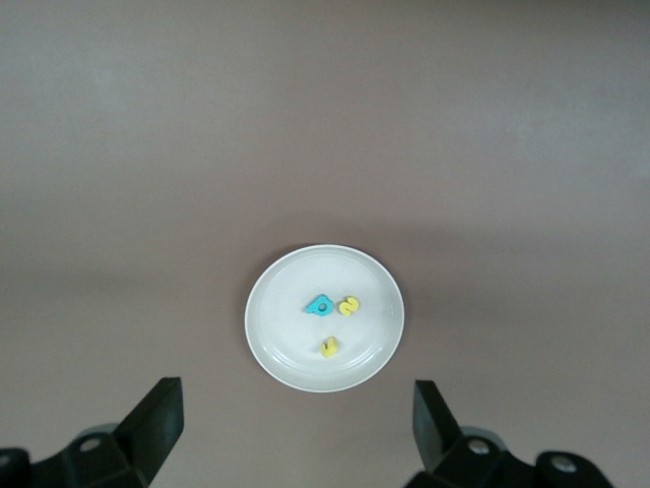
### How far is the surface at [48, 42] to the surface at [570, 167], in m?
0.618

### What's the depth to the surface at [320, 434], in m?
0.553

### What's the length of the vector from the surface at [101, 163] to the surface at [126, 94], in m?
0.083

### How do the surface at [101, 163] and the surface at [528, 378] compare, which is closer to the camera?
surface at [101, 163]

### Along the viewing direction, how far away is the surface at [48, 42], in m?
0.413

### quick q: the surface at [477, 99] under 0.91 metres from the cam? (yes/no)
Yes

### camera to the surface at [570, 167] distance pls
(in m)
0.491

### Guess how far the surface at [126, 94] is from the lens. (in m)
0.430

